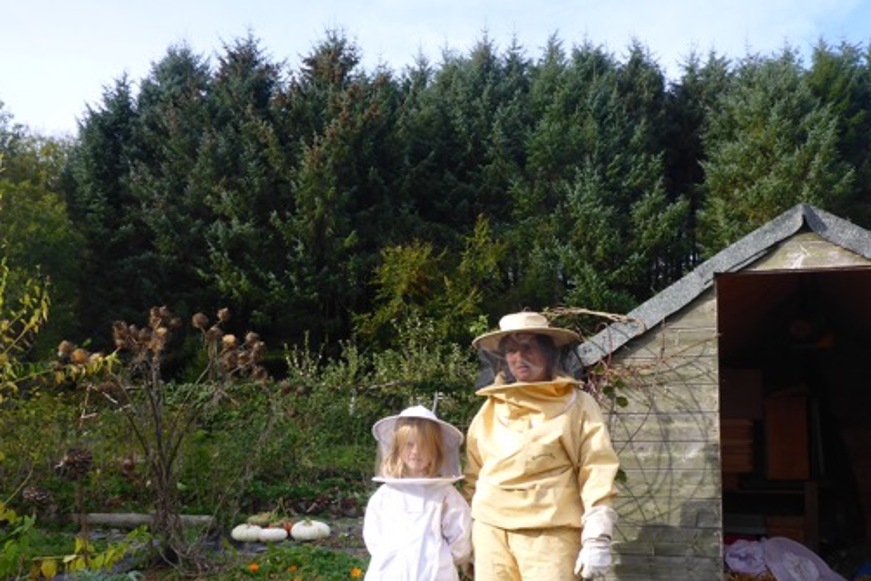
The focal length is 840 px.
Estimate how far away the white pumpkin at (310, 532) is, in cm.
786.3
